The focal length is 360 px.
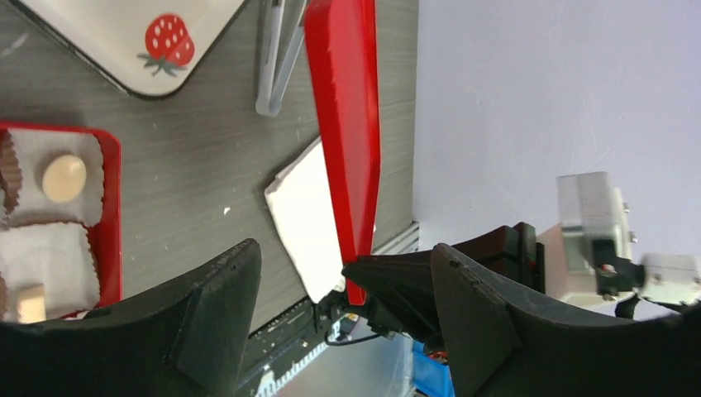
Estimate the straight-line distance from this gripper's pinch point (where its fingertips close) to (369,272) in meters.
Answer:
0.12

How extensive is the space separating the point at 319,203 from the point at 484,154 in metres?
0.41

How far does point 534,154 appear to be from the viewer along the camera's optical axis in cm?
71.1

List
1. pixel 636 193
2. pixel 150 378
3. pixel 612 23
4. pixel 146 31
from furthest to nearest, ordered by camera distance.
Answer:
pixel 636 193 > pixel 612 23 > pixel 146 31 > pixel 150 378

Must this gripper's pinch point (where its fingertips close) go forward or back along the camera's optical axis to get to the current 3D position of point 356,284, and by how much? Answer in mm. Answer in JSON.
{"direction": "forward", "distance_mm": 122}

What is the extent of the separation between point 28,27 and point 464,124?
70.6 cm

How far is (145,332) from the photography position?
65 mm

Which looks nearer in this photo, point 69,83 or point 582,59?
point 69,83

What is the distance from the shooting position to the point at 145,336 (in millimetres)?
65

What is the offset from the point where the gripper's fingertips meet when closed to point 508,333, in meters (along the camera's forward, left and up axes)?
(-0.075, -0.036, -0.010)

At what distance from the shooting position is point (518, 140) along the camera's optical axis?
72.1cm

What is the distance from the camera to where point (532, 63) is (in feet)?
2.20

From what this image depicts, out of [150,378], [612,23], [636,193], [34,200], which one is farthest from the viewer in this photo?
[636,193]

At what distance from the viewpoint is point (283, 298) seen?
1.838 feet

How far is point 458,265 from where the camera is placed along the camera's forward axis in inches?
4.33

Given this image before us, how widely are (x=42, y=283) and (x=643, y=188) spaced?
0.85 metres

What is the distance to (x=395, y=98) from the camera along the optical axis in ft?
2.40

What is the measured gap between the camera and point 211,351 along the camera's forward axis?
0.10 metres

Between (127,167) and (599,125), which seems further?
(599,125)

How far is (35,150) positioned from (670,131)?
83.7 cm

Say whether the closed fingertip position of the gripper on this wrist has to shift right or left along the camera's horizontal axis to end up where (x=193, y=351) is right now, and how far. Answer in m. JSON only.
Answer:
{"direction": "left", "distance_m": 0.035}

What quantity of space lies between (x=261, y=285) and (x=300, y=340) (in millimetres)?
152

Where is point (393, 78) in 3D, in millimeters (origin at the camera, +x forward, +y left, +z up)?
(708, -85, 243)

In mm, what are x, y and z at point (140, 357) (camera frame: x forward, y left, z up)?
(64, 38, -28)

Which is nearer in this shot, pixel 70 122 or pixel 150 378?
pixel 150 378

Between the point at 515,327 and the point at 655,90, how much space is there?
72.2 cm

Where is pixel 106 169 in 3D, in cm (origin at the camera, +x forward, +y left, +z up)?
(29.9, 20.6, 2.6)
